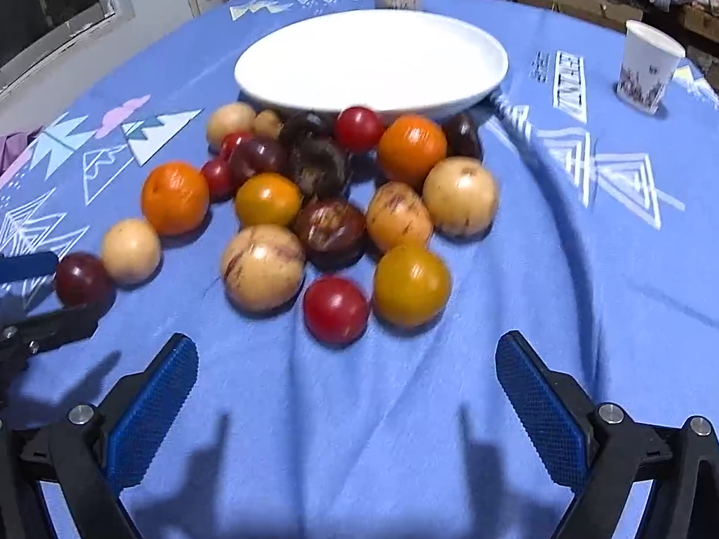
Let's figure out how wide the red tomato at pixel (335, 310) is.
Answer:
3.1 cm
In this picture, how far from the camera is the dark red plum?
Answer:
17.6 cm
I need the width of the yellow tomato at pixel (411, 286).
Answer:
3.6 cm
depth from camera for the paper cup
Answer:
24.8 cm
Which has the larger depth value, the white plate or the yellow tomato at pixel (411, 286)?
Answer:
The white plate
